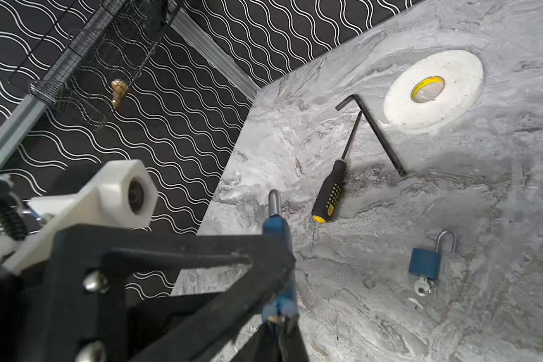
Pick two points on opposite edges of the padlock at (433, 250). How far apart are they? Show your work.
Real span ≈ 6.1 cm
Opposite edges: (413, 284), (446, 229)
Span in the image = √((446 - 413)² + (284 - 229)²) = 64 px
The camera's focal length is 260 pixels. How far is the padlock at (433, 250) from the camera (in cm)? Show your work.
Depth = focal length × real span / span in the image = 260 × 6.1 / 64 = 24.8 cm
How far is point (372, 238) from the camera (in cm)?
31.4
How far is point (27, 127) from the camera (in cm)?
48.0
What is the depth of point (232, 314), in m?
0.081
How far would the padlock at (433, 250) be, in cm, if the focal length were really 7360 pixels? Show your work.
Depth = focal length × real span / span in the image = 7360 × 6.1 / 64 = 701.5 cm
